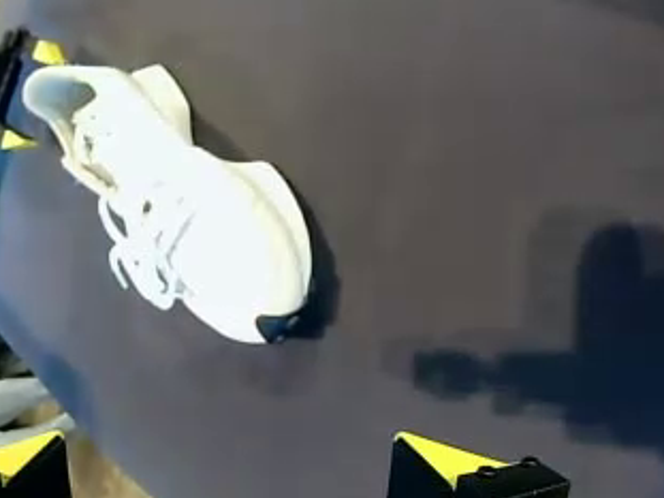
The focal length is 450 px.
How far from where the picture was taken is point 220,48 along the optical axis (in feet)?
1.131

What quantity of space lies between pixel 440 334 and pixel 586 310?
89mm

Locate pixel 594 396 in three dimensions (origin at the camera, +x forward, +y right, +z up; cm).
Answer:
(21.4, 15.4, -7.7)

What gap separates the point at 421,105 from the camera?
26.7 cm

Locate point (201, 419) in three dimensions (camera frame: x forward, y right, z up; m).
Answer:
(0.349, -0.106, -0.145)

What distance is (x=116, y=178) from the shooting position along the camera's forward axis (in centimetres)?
27.8

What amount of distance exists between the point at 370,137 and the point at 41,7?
24.61 inches

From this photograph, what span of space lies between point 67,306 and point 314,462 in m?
0.351

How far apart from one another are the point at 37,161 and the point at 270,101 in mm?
395

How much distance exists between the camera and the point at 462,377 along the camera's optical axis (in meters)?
0.253

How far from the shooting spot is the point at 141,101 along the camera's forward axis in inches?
10.84

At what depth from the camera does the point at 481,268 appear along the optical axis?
25.1 centimetres

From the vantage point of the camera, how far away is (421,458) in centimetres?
9.6

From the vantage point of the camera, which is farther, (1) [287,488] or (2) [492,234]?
(1) [287,488]

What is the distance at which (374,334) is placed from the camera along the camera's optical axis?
0.280m

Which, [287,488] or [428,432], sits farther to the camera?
[287,488]

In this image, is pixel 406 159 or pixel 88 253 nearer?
pixel 406 159

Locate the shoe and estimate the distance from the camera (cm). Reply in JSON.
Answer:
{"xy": [191, 210], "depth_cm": 25.8}
